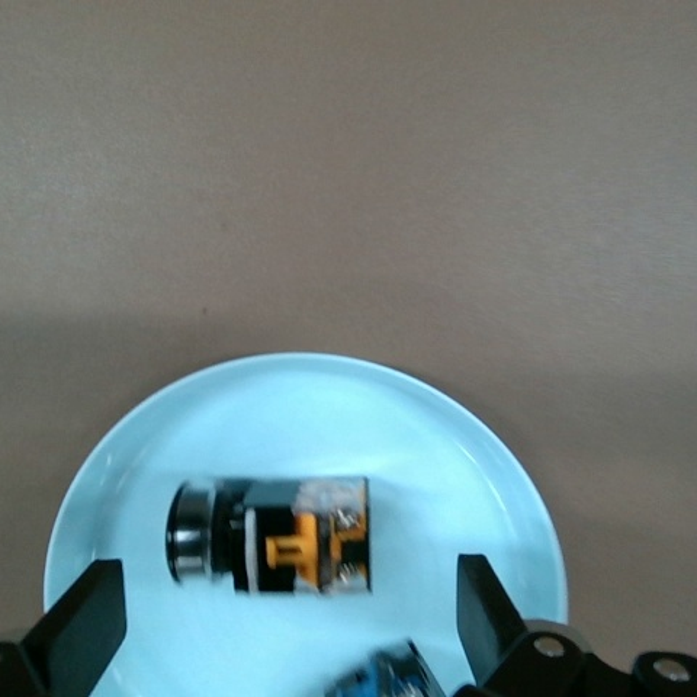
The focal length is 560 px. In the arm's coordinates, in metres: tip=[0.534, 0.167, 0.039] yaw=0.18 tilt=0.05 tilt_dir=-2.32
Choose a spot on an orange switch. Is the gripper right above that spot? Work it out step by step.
Orange switch: pixel (272, 535)
Spot straight below the gripper: (299, 543)
Gap right in the picture ≈ -0.009 m
Gap up in the picture ≈ 0.003 m
Picture right, in the arm's axes = (cos(yaw), sin(yaw)) = (cos(0.18), sin(0.18)) = (0.984, 0.179)
Picture up, in the arm's axes = (-sin(yaw), cos(yaw)) = (-0.179, 0.984)
Move = gap right × picture right + gap up × picture up = -0.009 × (0.984, 0.179) + 0.003 × (-0.179, 0.984) = (-0.009, 0.001) m
New position = tip + move = (0.534, 0.167) + (-0.009, 0.001) = (0.525, 0.168) m
Length of the move = √((-0.009)² + 0.001²) = 0.009 m
Lined up (within 0.02 m)? 0.009 < 0.02, so yes
